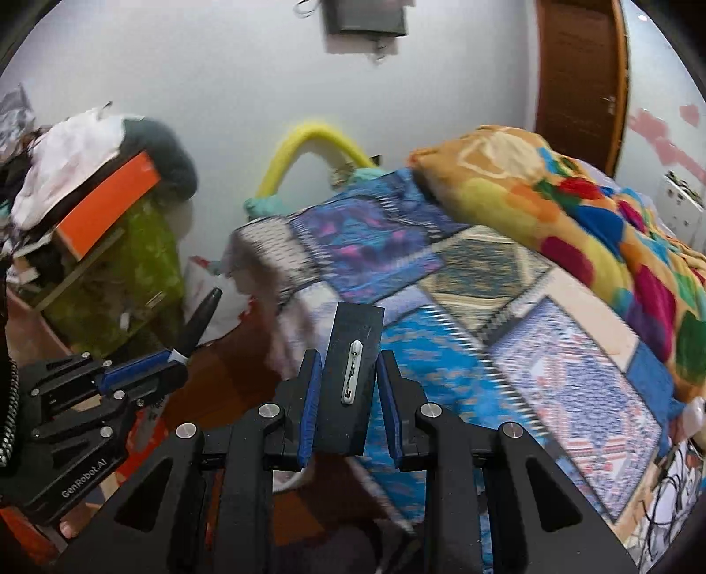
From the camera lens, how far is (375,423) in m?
0.308

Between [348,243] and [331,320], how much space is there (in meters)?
0.143

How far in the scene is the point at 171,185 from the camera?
72.3cm

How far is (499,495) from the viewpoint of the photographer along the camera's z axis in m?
0.051

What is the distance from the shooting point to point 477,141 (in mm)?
627

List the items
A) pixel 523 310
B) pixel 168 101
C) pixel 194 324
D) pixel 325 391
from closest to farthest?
pixel 325 391 < pixel 194 324 < pixel 523 310 < pixel 168 101

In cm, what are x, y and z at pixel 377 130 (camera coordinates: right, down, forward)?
(16.5, -83.3, 121.8)

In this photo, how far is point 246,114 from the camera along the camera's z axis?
0.842 metres

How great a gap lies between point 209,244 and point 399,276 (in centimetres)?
95.6

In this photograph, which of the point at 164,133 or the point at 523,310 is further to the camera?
the point at 164,133

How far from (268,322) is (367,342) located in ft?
1.282

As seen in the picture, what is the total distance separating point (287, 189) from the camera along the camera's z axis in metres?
1.139

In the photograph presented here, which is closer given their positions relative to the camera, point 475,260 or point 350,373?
point 350,373

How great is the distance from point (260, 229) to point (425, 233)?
1.041ft

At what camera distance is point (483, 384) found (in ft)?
0.911

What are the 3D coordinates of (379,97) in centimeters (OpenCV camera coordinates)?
(17.3, -97.4, 109.9)

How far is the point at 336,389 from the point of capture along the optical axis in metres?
0.117

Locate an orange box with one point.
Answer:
[110, 208]
